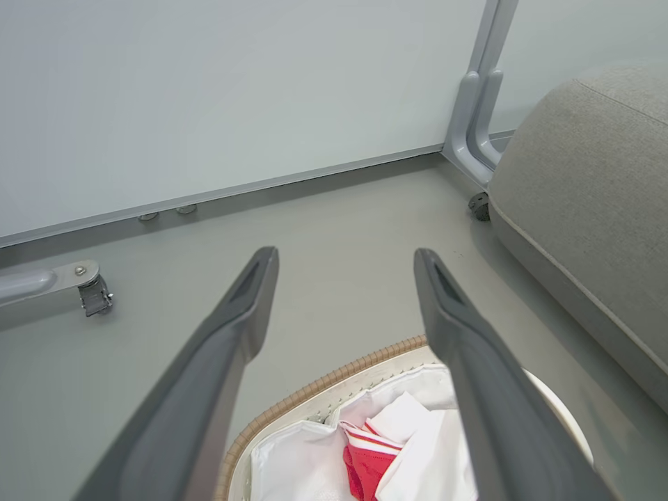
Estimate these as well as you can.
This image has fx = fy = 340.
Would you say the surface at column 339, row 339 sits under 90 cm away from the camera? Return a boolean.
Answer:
true
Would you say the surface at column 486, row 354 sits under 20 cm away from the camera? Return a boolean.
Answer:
true
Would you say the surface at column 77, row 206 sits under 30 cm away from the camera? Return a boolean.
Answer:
false
